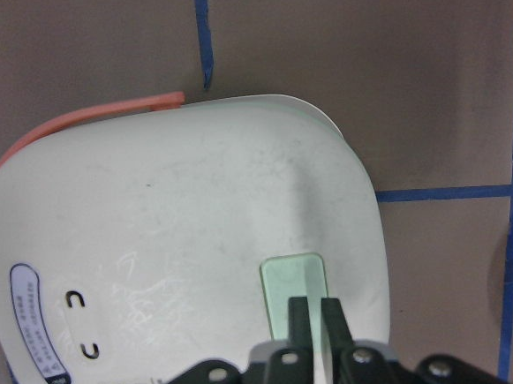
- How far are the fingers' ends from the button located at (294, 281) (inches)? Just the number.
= 0.7
